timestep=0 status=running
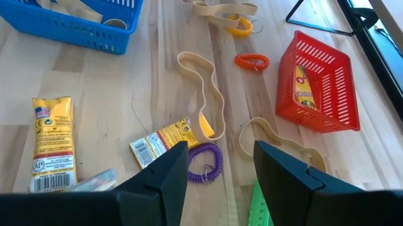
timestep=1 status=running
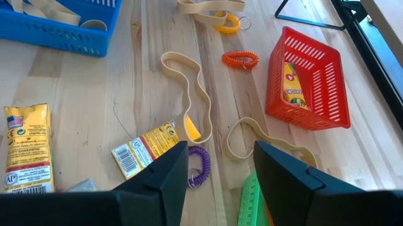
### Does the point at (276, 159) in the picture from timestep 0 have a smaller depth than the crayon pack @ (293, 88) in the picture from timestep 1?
yes

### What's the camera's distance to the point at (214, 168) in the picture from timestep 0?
9.7 in

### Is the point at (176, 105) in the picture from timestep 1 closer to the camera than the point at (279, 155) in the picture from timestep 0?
no

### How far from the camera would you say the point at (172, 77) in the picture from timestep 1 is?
11.4 in

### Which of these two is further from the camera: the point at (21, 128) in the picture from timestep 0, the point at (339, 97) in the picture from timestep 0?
the point at (339, 97) in the picture from timestep 0

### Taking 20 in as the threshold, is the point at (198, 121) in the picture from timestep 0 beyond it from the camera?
no

